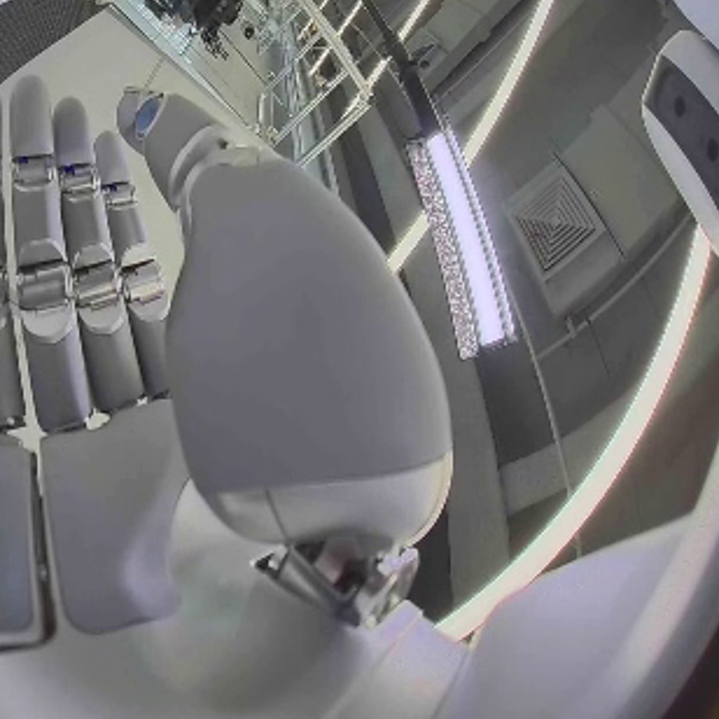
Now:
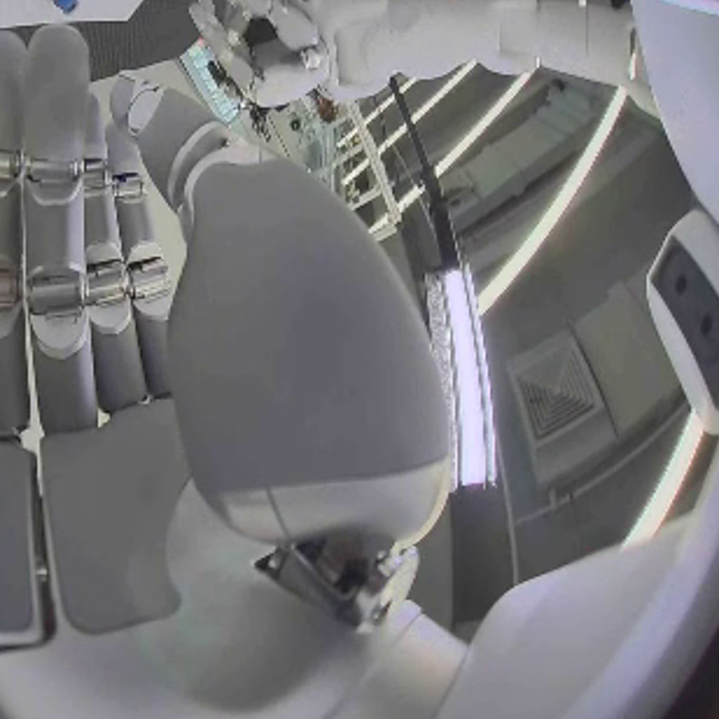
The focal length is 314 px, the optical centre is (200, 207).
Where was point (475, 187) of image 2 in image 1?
[440, 43]
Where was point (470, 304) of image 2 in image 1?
[456, 160]
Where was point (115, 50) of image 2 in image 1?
[27, 30]
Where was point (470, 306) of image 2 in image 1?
[457, 163]
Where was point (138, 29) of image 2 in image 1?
out of view
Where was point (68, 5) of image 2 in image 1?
out of view
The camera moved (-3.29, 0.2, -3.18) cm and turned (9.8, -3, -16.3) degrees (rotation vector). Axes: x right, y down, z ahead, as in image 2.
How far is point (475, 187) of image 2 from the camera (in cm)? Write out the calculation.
Same point in image 1: (440, 43)
Lens distortion: too large to triangulate
Depth ≈ 224.4 cm
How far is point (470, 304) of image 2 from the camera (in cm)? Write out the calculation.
Same point in image 1: (456, 160)
Lens distortion: too large to triangulate
Depth ≈ 48.6 cm
